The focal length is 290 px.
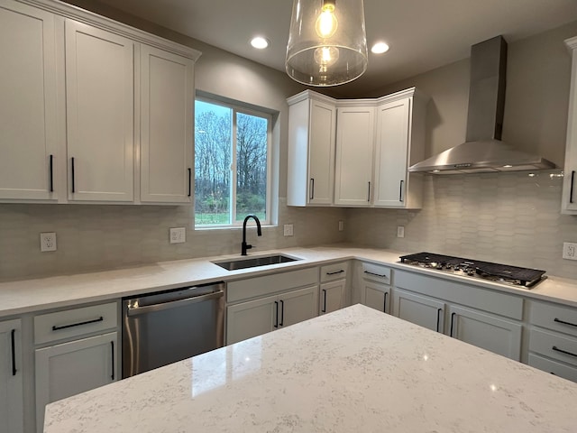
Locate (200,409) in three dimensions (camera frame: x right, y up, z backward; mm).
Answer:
(-201, -441, -657)

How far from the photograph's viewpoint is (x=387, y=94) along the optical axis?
325 centimetres

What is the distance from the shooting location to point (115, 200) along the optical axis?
5.90 ft

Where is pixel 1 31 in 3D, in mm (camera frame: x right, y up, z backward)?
(-1430, 923, -1430)

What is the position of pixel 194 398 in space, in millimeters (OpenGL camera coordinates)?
(-227, -438, -693)

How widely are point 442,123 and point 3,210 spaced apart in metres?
3.44

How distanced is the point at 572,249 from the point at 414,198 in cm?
117

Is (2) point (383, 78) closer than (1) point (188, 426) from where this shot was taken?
No

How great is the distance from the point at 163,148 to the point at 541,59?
2.88m

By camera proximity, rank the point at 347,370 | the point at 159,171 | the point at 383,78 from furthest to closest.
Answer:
the point at 383,78, the point at 159,171, the point at 347,370

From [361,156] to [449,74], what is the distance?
1.07 m

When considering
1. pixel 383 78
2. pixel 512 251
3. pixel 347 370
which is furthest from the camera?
pixel 383 78

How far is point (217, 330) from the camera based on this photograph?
6.33ft

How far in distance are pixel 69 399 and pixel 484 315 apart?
2.26 m

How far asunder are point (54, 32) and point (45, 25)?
0.04 m

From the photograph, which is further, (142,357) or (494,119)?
(494,119)

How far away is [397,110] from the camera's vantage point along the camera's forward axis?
275 centimetres

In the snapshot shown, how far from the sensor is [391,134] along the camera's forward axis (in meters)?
2.80

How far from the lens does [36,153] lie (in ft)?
5.04

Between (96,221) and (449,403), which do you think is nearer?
(449,403)

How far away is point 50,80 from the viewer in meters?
1.55

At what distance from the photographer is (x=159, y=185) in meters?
1.97

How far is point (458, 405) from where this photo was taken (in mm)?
690
